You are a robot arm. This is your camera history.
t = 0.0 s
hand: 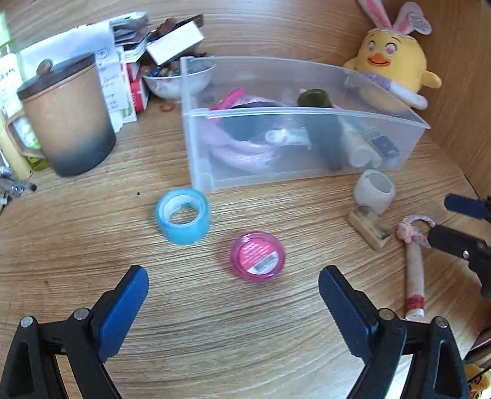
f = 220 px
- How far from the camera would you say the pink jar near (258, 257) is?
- 0.137 metres.
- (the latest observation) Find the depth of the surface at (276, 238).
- 0.160 metres.
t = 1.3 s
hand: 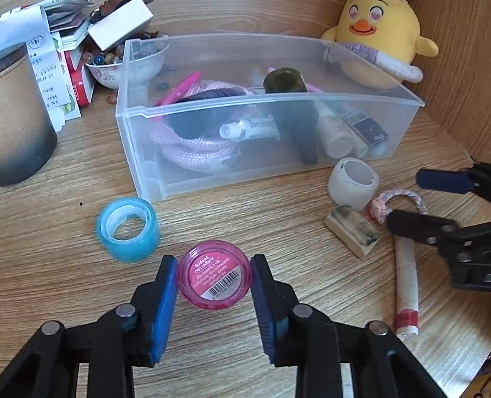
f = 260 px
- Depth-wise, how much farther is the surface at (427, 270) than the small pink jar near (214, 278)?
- 0.048 metres.
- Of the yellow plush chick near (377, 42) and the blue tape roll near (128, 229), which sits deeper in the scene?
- The yellow plush chick.
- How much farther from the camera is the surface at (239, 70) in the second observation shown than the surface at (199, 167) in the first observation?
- 0.119 metres.
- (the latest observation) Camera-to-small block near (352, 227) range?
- 0.166 metres.
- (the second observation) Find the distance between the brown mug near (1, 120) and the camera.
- 0.123 metres.
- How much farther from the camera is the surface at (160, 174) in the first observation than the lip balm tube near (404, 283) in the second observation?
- 0.055 metres.
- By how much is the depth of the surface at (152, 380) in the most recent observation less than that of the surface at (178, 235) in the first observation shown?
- 0.043 metres.
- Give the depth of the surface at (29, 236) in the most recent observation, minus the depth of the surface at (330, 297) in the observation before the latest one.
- 0.048 metres.
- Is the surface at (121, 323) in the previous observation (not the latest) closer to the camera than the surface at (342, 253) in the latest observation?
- Yes.
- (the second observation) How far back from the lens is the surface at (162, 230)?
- 0.161 metres.
